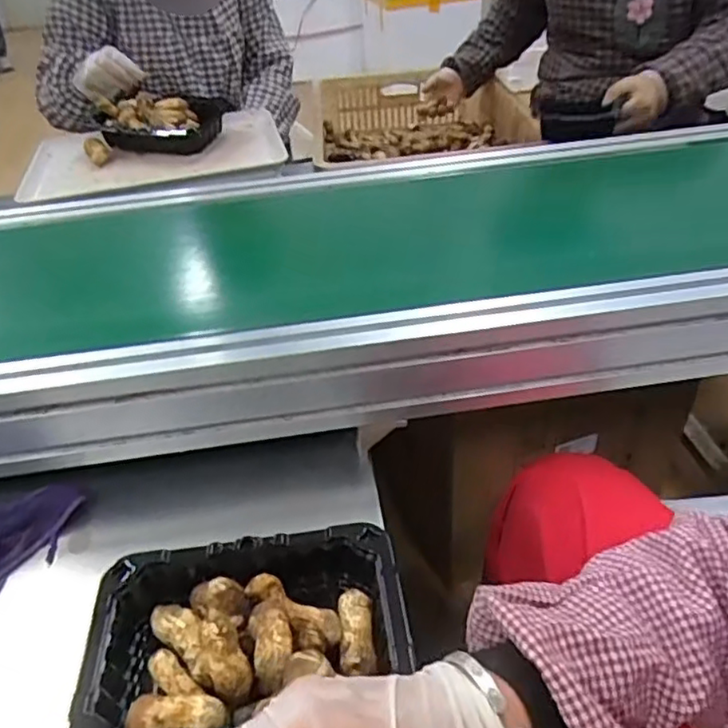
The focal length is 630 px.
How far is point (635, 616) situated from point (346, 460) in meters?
0.260

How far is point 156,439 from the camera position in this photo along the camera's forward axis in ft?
1.571

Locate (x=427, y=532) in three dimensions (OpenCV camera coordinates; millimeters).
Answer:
(96, 253, 955)

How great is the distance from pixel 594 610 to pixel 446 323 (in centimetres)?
21.6

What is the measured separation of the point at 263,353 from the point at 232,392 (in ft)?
0.138

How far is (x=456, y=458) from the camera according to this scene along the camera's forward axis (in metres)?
0.951

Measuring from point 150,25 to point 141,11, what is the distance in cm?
2.3

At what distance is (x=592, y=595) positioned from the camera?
32.9cm

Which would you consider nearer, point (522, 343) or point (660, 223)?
point (522, 343)

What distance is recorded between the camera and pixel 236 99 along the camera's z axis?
3.652ft

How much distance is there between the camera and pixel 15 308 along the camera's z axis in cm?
70.9

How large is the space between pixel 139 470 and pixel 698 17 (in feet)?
3.381

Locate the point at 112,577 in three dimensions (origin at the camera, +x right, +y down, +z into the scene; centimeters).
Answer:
(-16.0, 13.6, 40.1)

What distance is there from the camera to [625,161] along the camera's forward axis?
69.8 cm

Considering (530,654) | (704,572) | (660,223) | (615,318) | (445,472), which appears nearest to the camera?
(530,654)

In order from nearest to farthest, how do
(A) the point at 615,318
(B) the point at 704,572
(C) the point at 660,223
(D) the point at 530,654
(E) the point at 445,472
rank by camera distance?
(D) the point at 530,654 → (B) the point at 704,572 → (A) the point at 615,318 → (C) the point at 660,223 → (E) the point at 445,472

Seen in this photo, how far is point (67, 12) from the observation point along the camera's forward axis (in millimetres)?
972

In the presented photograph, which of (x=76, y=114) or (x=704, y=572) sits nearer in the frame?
(x=704, y=572)

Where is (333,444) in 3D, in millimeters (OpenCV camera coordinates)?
(-26, 66, 522)

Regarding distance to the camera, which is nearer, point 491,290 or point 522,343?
point 522,343

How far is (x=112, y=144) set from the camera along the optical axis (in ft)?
2.655

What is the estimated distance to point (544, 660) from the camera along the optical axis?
27.9 centimetres

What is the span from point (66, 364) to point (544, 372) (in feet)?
1.167
